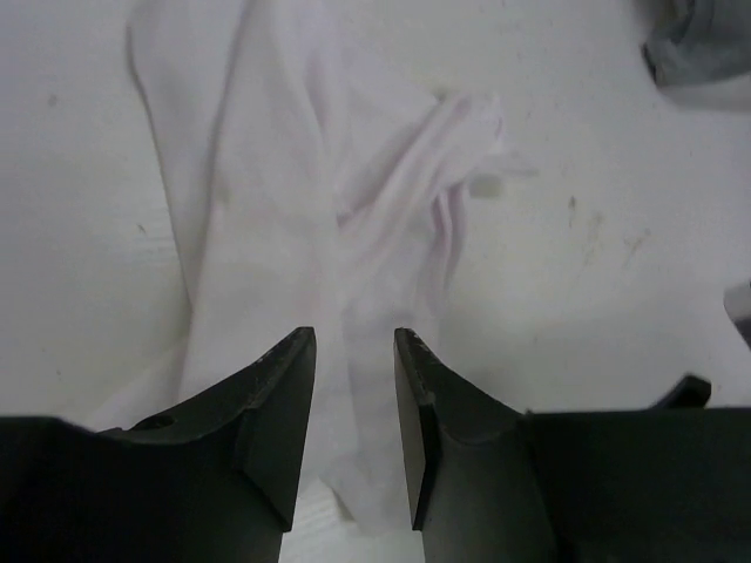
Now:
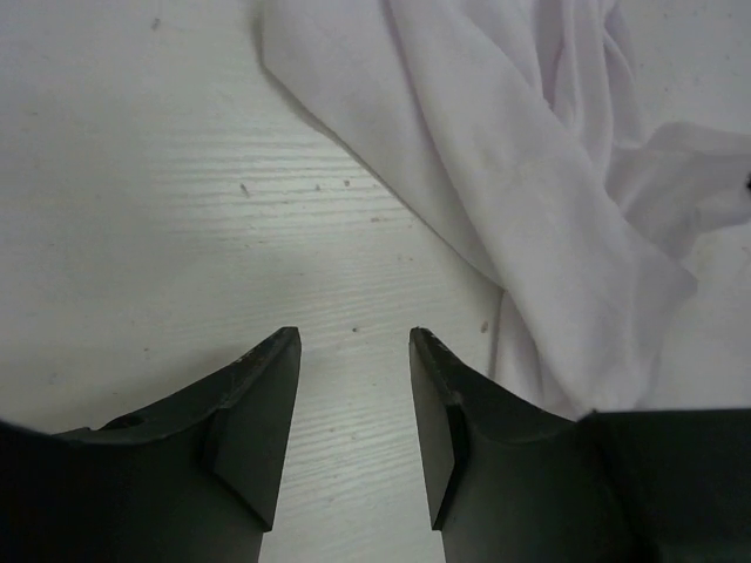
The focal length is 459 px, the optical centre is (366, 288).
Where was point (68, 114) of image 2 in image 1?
out of view
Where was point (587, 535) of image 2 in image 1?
on the gripper
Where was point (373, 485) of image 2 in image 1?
hidden
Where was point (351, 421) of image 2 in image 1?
hidden
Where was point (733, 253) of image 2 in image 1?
[619, 249]
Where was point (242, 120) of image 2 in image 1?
[137, 173]
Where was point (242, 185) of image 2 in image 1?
[140, 227]
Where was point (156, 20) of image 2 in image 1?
[55, 99]
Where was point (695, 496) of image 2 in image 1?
on the gripper
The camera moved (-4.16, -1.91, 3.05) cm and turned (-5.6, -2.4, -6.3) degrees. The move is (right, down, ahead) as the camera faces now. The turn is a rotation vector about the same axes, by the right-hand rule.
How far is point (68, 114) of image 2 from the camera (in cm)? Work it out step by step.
In image 1: out of view, so can't triangulate
Depth by eye ≈ 15.2 cm
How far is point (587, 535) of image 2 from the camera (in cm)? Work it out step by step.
In image 1: it moves with the camera, so can't triangulate
Depth by eye ≈ 4.0 cm
